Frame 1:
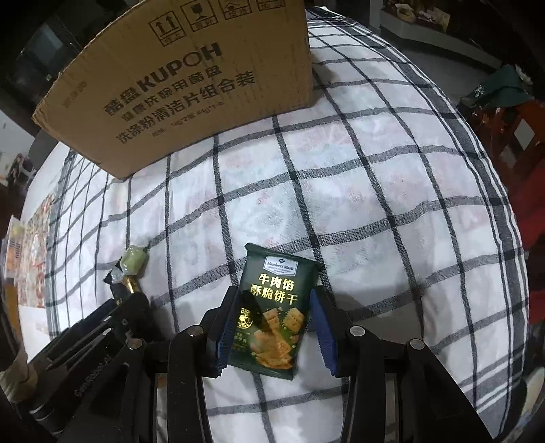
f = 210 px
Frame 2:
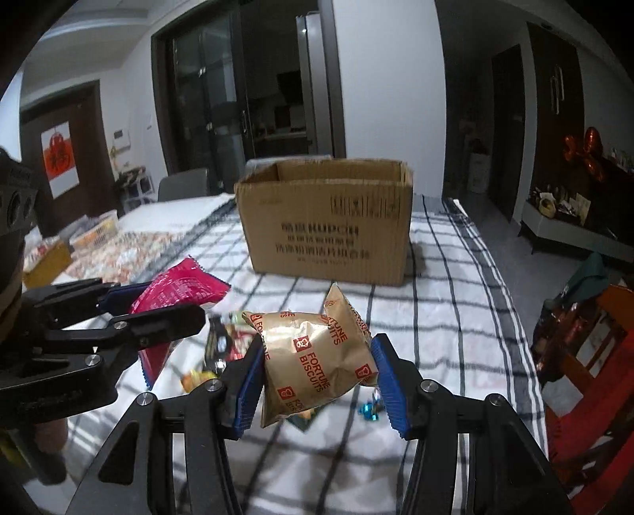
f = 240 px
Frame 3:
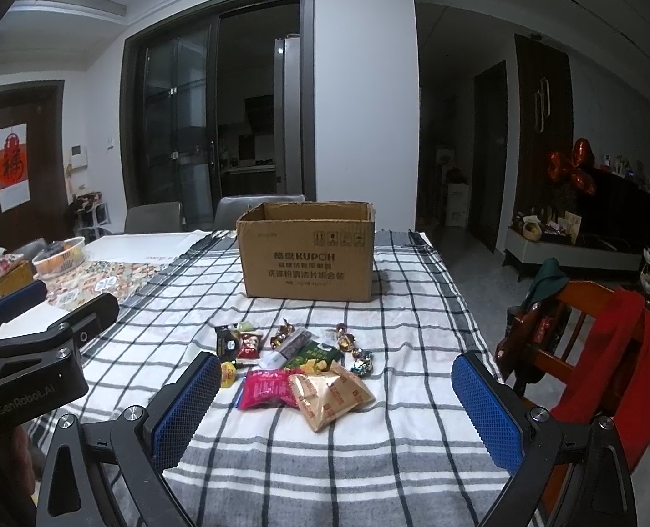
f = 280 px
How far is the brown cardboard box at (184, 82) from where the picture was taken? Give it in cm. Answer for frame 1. Roughly 11.3 centimeters
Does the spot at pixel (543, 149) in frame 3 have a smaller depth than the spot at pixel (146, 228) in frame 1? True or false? False
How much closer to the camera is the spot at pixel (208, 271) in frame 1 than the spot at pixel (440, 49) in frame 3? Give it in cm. 235.3 centimeters
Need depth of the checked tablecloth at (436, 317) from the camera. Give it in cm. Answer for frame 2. Roughly 28.2 centimeters
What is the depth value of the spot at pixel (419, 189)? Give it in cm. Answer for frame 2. Roughly 133.6 centimeters
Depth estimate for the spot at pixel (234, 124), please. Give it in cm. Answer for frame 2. Roughly 148.1 centimeters
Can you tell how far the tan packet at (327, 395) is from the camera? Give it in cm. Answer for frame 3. Roughly 26.8 centimeters
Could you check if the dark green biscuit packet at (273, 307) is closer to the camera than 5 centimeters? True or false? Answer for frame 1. False
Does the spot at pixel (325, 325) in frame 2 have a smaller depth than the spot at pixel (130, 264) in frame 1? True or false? True
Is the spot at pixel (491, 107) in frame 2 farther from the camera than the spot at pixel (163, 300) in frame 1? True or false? True
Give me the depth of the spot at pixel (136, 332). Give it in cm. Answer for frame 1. Roughly 12.7 centimeters
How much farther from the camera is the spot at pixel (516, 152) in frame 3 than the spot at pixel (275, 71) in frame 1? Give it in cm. 186.8 centimeters
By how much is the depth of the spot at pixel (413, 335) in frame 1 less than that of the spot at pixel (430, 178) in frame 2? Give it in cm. 116.2 centimeters
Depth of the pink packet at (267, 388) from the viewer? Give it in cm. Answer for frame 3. Roughly 28.6 centimeters
